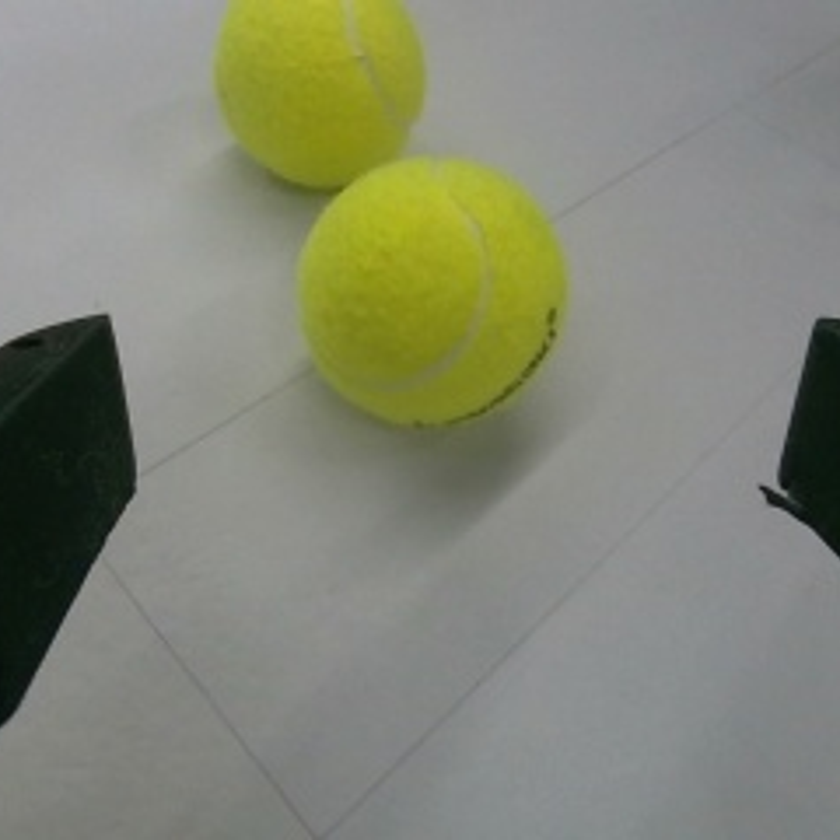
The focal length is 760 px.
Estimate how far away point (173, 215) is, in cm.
24.1
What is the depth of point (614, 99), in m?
0.314
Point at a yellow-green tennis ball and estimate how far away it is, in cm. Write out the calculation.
Position in the image: (320, 61)
Edges: (218, 94), (421, 94)
Size in the image = 421 - 218 = 203 px
Actual size ≈ 6.1 cm
Depth = focal length * actual size / size in the image = 760 * 6.1 / 203 = 22.8 cm
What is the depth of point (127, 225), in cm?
23.5
